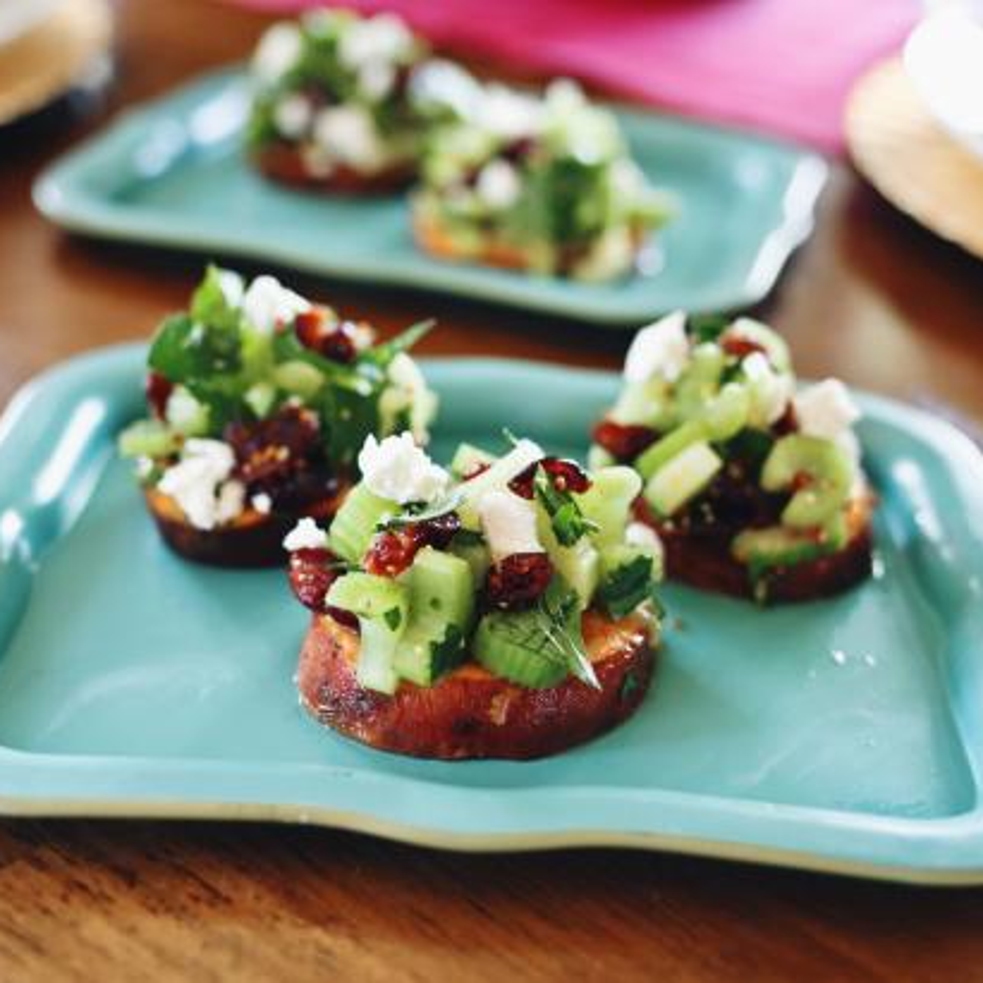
range to the roasted sweet potato slice at column 479, row 697:
38.5 centimetres
pixel column 104, row 582 depth from viewpoint:
43.5 centimetres
real distance the roasted sweet potato slice at column 479, row 697 to the crumbled feta cheese at column 400, row 469:
3.6 centimetres
est. distance the blurred background plate at column 374, row 237 to pixel column 701, row 484:
16.1 centimetres
more distant: the blurred background plate at column 374, row 237 or the crumbled feta cheese at column 400, row 469:
the blurred background plate
